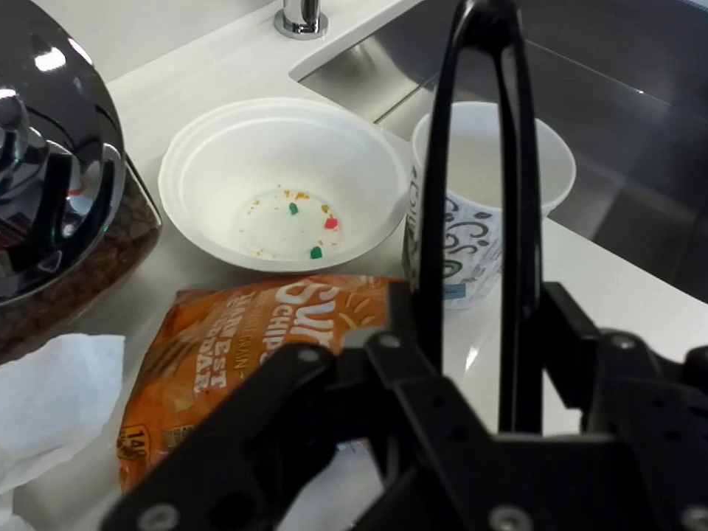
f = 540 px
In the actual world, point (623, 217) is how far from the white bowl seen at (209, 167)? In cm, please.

54.5 centimetres.

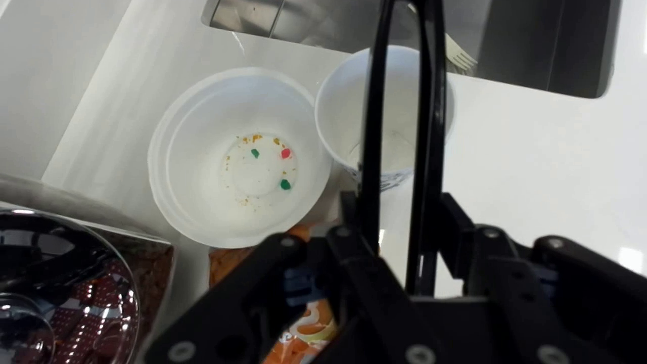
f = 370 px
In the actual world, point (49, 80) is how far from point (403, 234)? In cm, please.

37.1 centimetres.

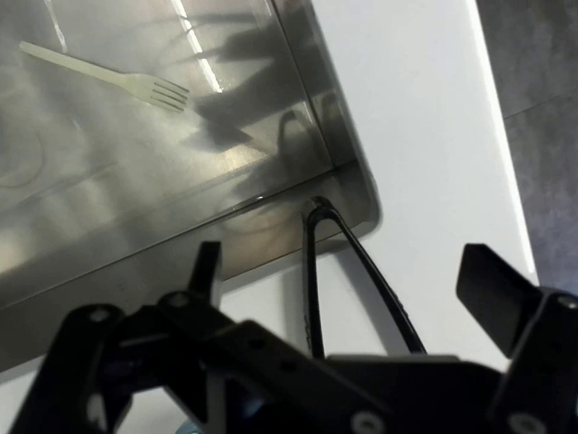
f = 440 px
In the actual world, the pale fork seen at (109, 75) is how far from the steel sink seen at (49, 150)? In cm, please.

9.6 centimetres.

